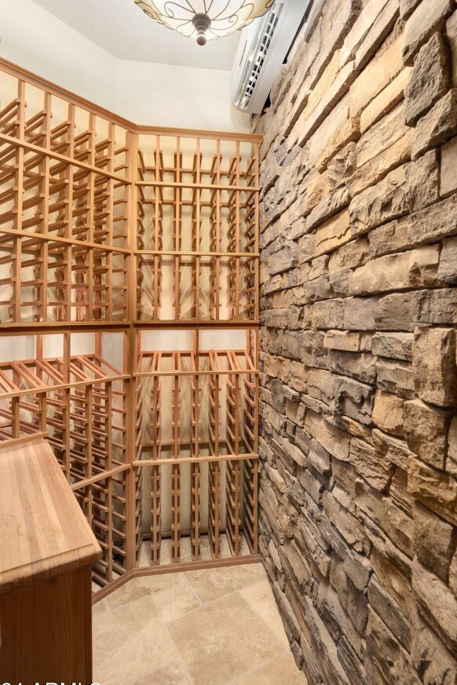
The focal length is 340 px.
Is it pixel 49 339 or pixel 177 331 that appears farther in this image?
pixel 177 331

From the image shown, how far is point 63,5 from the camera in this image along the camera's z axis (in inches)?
77.9

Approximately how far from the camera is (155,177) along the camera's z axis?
2.08 m

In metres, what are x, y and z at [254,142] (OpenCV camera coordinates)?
(0.16, -1.24, 2.15)

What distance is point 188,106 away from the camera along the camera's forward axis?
240 centimetres

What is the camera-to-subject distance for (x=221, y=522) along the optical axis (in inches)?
96.3

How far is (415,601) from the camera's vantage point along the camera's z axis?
69 centimetres

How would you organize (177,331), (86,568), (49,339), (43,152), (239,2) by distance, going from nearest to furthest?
(86,568) → (239,2) → (43,152) → (49,339) → (177,331)

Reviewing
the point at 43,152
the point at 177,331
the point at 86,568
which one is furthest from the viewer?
the point at 177,331

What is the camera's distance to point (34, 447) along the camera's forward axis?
1510 mm

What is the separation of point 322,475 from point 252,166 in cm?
187

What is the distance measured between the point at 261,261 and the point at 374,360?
1317 mm

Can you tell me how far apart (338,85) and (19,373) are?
182 centimetres

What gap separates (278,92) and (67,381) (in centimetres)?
184

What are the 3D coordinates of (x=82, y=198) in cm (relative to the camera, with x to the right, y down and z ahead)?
(-87, -85, 203)

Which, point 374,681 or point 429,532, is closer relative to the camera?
point 429,532

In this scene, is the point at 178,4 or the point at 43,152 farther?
the point at 43,152

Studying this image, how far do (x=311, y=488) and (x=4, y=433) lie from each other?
1383 millimetres

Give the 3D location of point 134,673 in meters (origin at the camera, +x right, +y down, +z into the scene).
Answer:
(-0.39, 1.39, 1.41)

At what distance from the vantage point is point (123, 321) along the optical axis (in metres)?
2.01

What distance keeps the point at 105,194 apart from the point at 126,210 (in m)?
0.14

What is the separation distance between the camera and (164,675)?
1.40 metres

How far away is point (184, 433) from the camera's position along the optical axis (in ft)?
7.82
